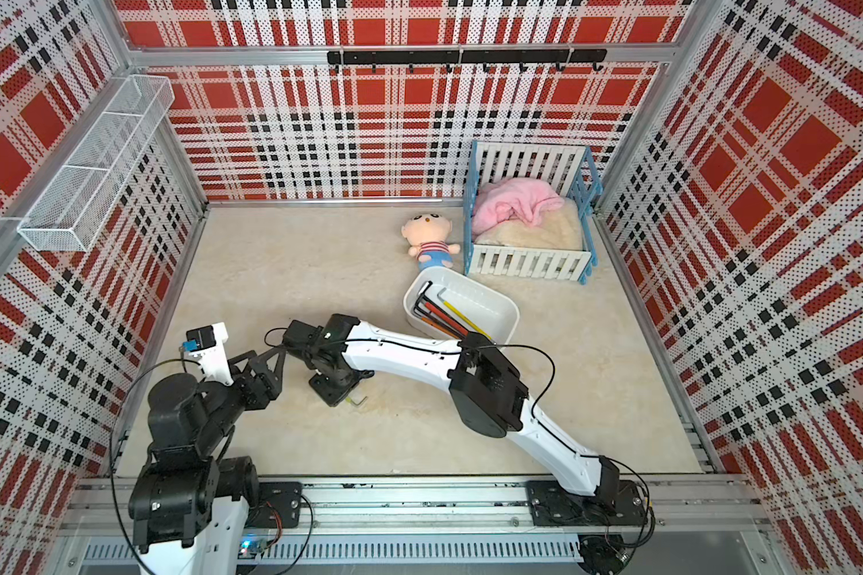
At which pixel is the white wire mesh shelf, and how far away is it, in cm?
(68, 216), 69.5 cm
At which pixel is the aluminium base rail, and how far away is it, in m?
(302, 527), 0.738 m
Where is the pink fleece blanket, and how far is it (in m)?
(499, 198), 1.008 m
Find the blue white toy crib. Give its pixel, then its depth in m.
(529, 208), 1.015 m
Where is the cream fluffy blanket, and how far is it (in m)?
(561, 229), 1.059 m
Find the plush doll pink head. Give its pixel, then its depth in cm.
(428, 234), 106.1 cm
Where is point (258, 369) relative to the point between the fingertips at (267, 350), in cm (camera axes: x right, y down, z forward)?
1.1, 0.5, -9.0
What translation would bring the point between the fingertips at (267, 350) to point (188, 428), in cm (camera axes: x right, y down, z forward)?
-4.1, 4.3, -19.8
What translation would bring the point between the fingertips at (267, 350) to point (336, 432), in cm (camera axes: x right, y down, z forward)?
10.1, 19.7, 12.8
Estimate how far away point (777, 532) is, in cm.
72.1
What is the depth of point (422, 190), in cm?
127.0
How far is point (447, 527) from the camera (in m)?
0.733
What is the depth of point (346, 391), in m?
0.794
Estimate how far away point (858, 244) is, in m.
0.593
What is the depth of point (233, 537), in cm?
61.3
